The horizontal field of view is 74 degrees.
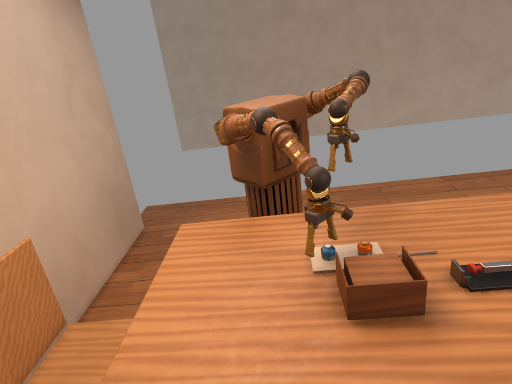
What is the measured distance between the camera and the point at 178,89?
5283mm

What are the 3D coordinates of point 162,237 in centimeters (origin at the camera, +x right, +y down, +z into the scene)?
(-80.1, 39.0, 292.1)

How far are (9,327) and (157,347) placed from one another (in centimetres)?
62.8

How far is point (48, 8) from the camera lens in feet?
6.819

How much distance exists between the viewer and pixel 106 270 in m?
2.427

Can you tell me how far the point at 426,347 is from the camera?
0.722 meters

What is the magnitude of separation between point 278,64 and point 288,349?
4887 mm

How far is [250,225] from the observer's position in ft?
4.367

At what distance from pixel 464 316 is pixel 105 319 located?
193.0 cm

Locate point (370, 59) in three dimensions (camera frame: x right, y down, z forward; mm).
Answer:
(1684, -1948, 5016)

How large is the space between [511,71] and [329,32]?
9.013ft

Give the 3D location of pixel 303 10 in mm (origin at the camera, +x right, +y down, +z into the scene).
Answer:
(669, -2556, 4804)

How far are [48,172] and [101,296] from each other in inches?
34.68

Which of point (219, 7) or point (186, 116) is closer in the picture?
point (219, 7)

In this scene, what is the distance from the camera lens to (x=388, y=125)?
17.636 feet

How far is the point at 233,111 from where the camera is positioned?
147.6 cm

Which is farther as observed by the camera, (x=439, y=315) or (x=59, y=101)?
(x=59, y=101)

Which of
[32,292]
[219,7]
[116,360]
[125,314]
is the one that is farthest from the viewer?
[219,7]

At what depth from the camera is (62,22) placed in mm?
2206

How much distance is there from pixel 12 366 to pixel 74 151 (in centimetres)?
142.5

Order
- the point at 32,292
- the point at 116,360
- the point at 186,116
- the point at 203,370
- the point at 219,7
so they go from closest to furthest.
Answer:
1. the point at 203,370
2. the point at 116,360
3. the point at 32,292
4. the point at 219,7
5. the point at 186,116

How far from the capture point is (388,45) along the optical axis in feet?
16.193
